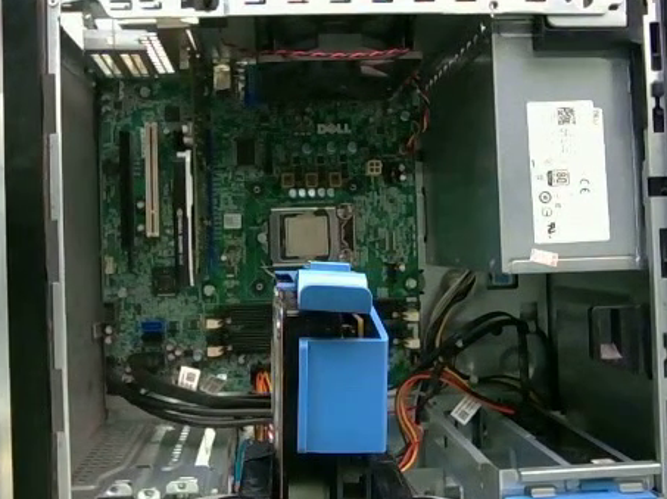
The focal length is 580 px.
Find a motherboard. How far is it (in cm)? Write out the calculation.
Position in the image: (230, 189)
Opposite edges: (101, 234), (418, 226)
Apparent size = √((418 − 101)² + (234 − 226)²) = 317 px
Real size ≈ 24.4 cm
Distance = focal length × real size ÷ apparent size = 580 × 24.4 ÷ 317 = 44.6 cm
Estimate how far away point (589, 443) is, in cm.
35.7
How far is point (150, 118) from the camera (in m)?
0.448
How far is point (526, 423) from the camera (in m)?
0.406
